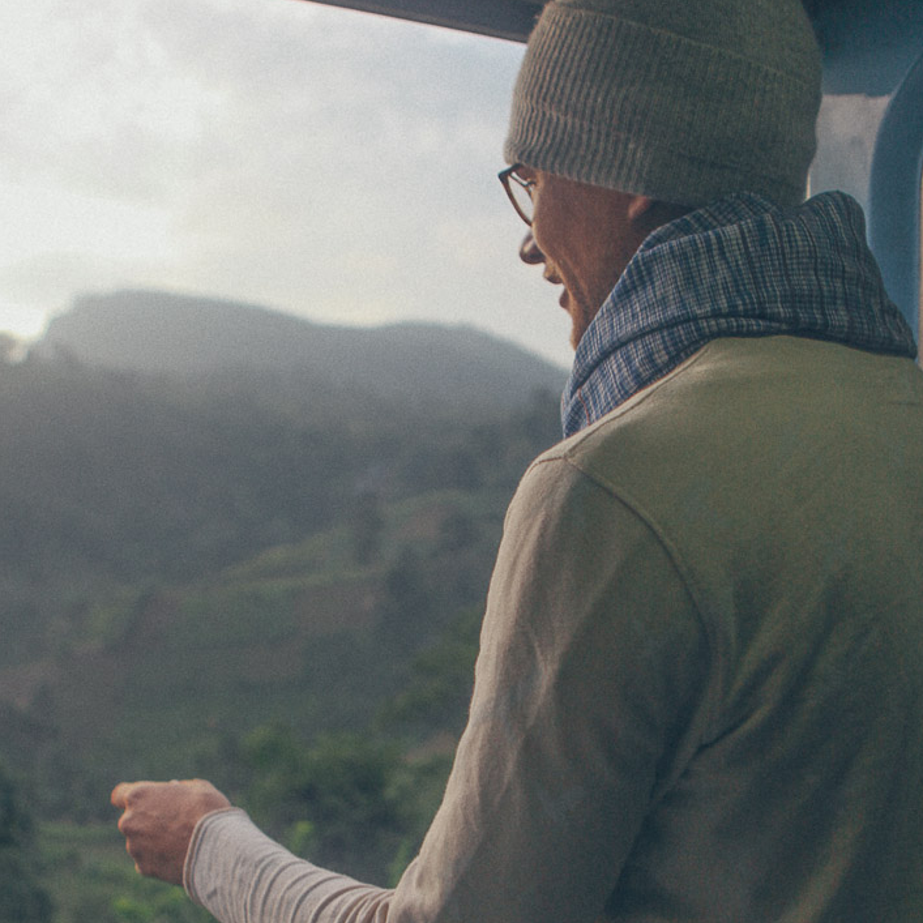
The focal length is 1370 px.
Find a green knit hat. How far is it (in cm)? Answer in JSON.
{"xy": [671, 72], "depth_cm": 100.4}
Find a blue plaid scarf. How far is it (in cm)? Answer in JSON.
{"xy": [682, 317], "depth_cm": 94.4}
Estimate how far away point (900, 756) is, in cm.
90.0
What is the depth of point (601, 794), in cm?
86.0
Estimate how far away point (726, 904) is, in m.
0.893
